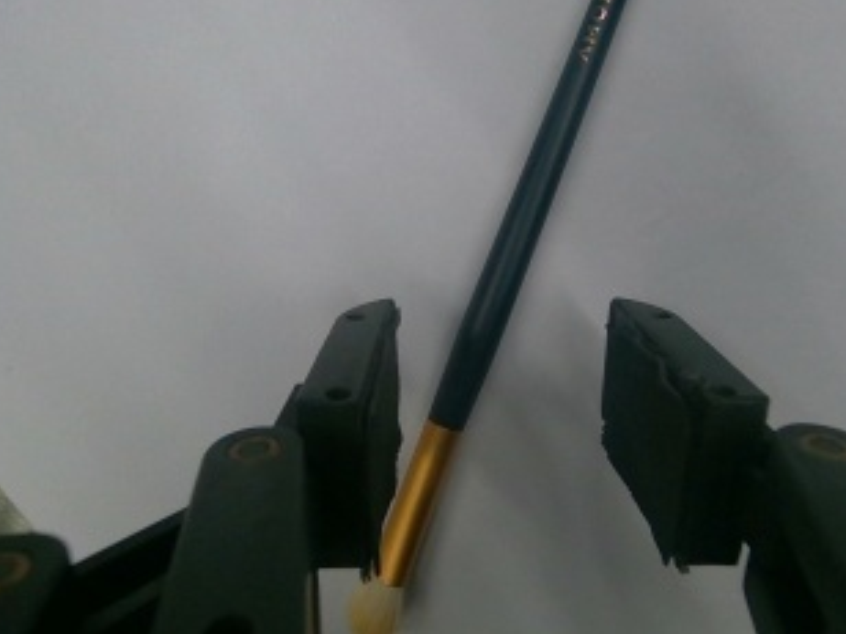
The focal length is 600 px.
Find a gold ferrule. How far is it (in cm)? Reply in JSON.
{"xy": [416, 500], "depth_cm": 11.9}
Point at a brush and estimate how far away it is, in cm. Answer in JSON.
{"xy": [374, 605], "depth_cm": 12.3}
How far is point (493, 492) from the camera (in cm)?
12.0
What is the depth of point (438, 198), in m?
0.115
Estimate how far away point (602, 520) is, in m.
0.119
